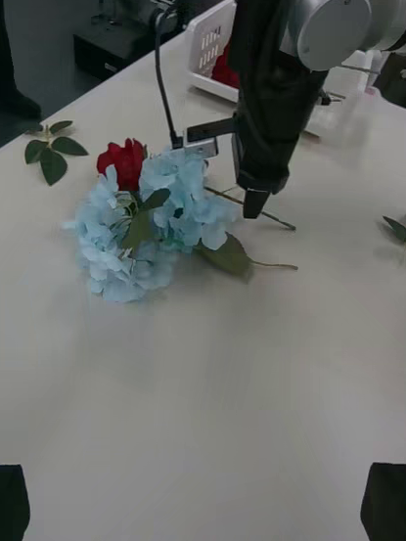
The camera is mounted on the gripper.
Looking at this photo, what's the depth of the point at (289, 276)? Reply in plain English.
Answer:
54.7 centimeters.
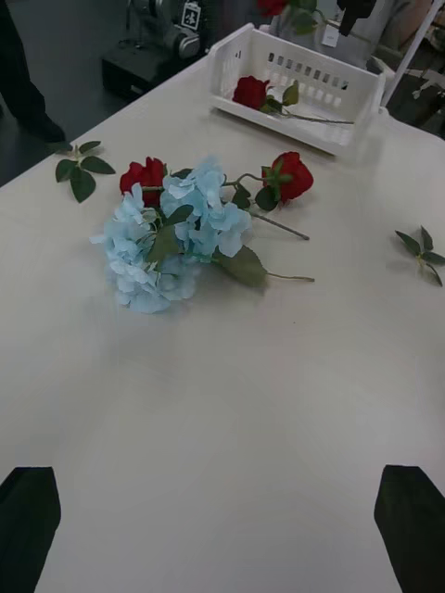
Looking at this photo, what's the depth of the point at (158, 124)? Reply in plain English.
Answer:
74.4 centimeters.
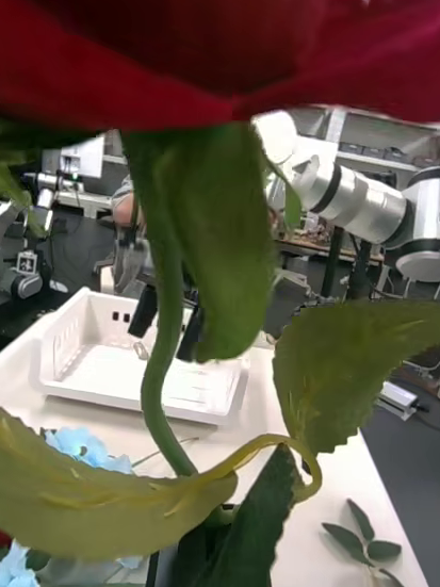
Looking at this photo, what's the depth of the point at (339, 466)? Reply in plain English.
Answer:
69.2 centimeters.
